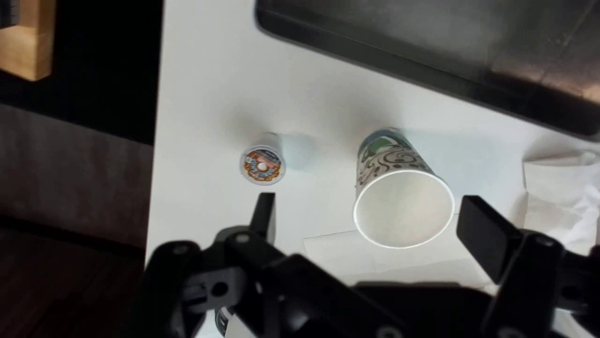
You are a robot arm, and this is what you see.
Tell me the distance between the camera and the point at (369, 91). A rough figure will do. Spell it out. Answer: Thirty-seven centimetres
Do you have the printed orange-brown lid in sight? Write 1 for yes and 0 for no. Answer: 1
